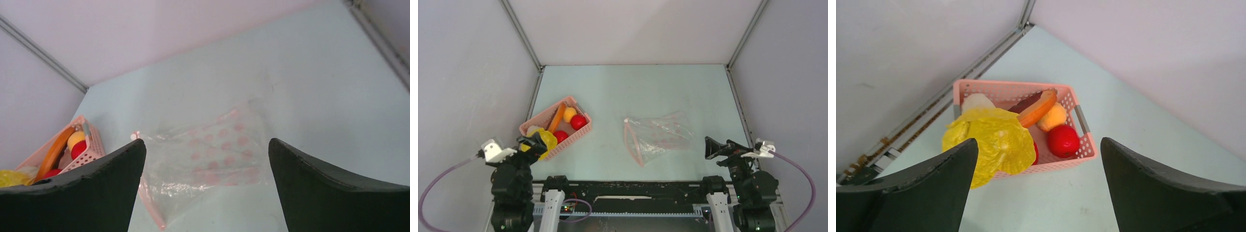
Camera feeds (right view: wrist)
The segment joining the surface at x=1055, y=66 and the basket near x=1087, y=140 has a length of 32.3cm.
The Euclidean distance from the surface at x=1161, y=133 to the surface at x=984, y=171 measures 65.6cm.
Straight-line distance, the surface at x=981, y=15 to the surface at x=1115, y=42: 46.2cm.
In camera coordinates, the surface at x=1115, y=42 has a depth of 72.6cm.
